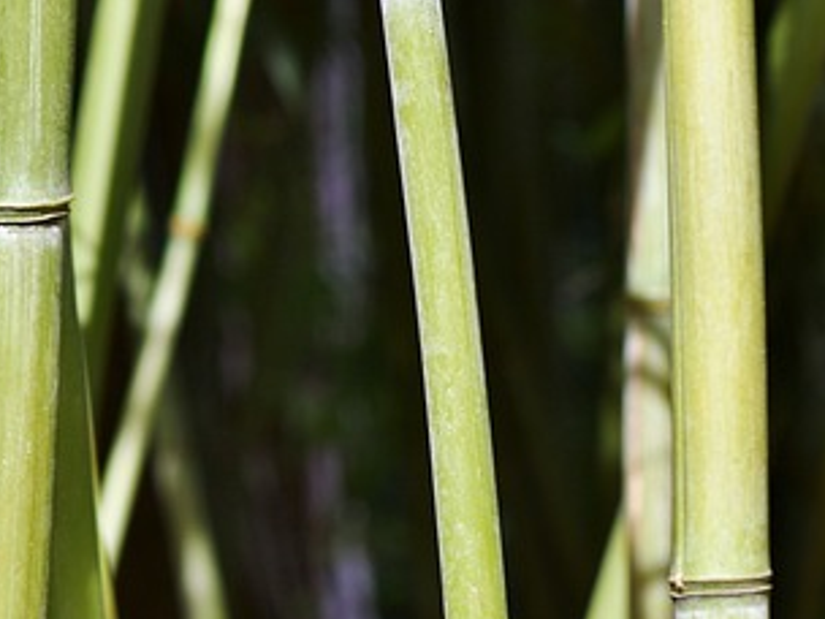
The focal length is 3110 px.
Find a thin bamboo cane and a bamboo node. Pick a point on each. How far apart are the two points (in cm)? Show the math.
Thin bamboo cane: at (215, 63), depth: about 156.2 cm
Bamboo node: at (720, 587), depth: about 115.8 cm
Difference across the image: about 26.0 cm
Depth difference = 156.2 - 115.8 = 40.4 cm
Straight-line distance = sqrt(difference across the image^2 + depth difference^2) = sqrt(26.0^2 + 40.4^2) = 48.0 cm
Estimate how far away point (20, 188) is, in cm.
112.1
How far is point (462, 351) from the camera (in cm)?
114.1
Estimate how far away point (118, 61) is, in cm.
142.6
